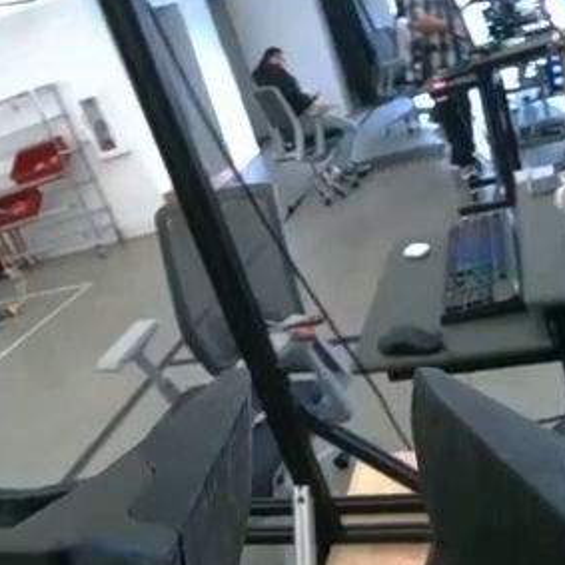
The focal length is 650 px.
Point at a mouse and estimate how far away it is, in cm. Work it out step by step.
Pixel: (406, 340)
Endpoints: (380, 339), (440, 339)
Size in the image = 440 - 380 = 60 px
Physical size ≈ 11.3 cm
Distance from the camera = focal length × physical size / size in the image = 650 × 11.3 / 60 = 122.4 cm
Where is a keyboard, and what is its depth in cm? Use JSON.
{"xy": [480, 286], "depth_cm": 125.1}
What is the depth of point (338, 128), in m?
5.473
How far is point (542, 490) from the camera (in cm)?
6.7
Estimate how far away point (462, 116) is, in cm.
428.6
